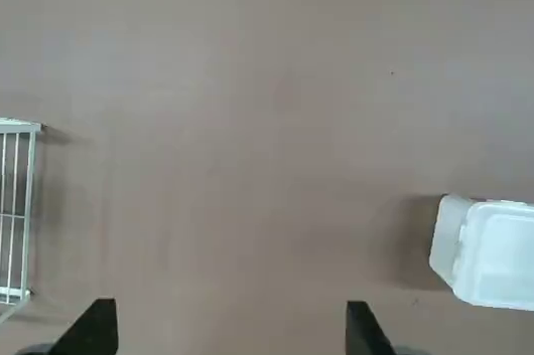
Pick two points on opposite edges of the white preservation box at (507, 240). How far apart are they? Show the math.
Physical span ≈ 14.8 cm
Endpoints: (500, 307), (511, 203)
Apparent span = sqrt((511 - 500)^2 + (307 - 203)^2) = 105 px
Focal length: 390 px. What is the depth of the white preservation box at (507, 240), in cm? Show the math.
Depth = focal length * physical span / apparent span = 390 * 14.8 / 105 = 55.0 cm
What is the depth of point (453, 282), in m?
0.574
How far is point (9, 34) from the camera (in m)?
0.622
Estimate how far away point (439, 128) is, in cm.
64.2
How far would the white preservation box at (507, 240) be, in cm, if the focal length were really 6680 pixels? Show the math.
Depth = focal length * physical span / apparent span = 6680 * 14.8 / 105 = 941.6 cm
